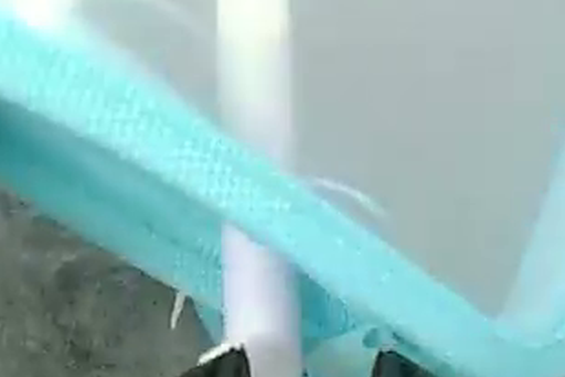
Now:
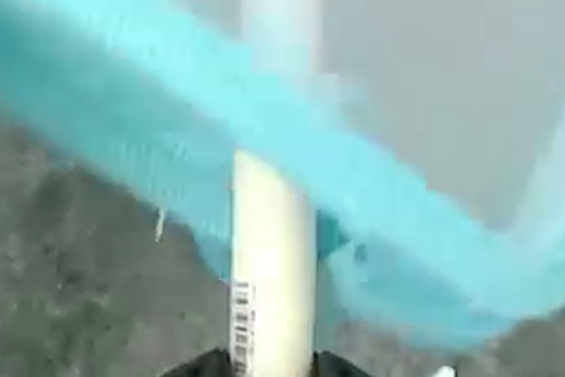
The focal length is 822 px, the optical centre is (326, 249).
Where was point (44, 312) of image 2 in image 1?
out of view
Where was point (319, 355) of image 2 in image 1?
moved
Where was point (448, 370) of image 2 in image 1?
out of view
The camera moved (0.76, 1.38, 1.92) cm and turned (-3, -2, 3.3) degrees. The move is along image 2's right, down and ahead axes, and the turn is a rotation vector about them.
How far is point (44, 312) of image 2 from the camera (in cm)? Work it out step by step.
Match in image 1: out of view, so can't triangulate
Depth ≈ 22.1 cm
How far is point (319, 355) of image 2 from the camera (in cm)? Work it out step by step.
Match in image 1: it moved, so can't triangulate
Depth ≈ 13.5 cm
